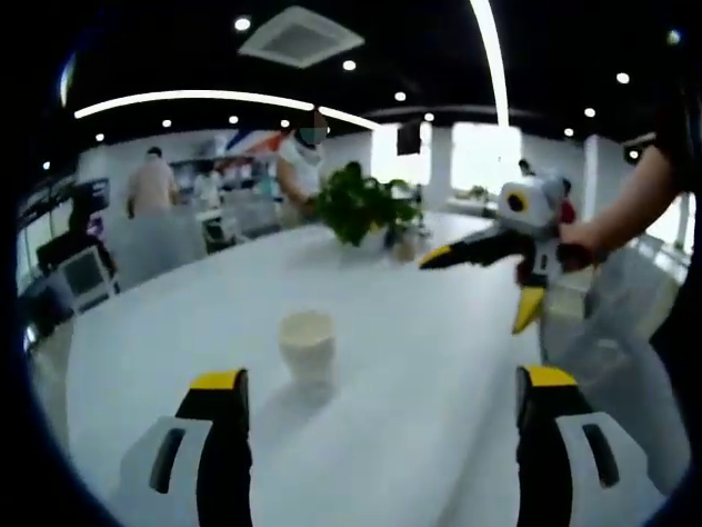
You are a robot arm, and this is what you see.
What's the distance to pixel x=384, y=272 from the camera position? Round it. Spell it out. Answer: Seventy centimetres.
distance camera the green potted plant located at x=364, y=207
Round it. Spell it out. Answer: Seventy-one centimetres.
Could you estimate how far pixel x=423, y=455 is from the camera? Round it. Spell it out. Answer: Nineteen centimetres.
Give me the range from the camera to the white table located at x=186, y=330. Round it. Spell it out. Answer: Forty-two centimetres.
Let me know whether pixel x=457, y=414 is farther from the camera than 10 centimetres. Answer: Yes.
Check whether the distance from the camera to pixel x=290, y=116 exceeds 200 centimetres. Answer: Yes.
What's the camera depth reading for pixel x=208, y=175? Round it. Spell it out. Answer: Three hundred seventy-three centimetres.
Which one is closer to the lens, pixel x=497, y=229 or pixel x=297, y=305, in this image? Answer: Pixel x=497, y=229.
